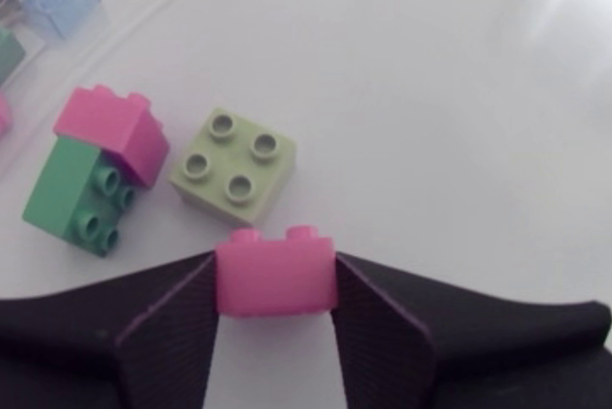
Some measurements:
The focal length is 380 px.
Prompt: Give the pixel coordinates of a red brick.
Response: <275, 272>

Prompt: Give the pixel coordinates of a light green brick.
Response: <236, 165>

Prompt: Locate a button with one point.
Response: There isn't a button in this view.

